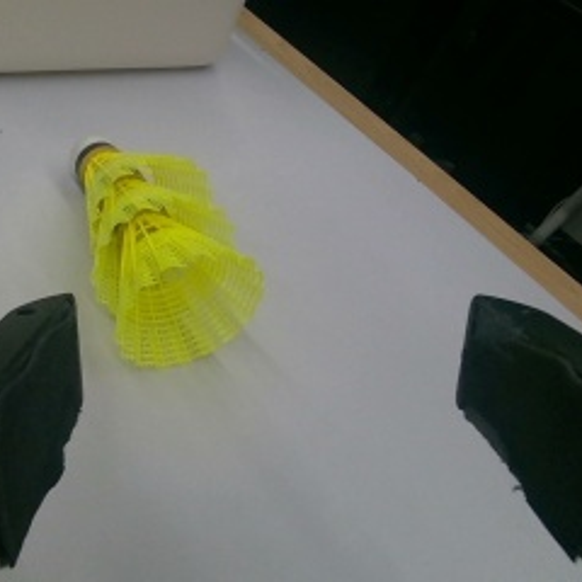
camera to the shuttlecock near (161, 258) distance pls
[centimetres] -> 20.0 centimetres
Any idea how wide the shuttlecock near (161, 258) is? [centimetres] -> 6.2 centimetres
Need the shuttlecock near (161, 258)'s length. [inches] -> 3.9 inches
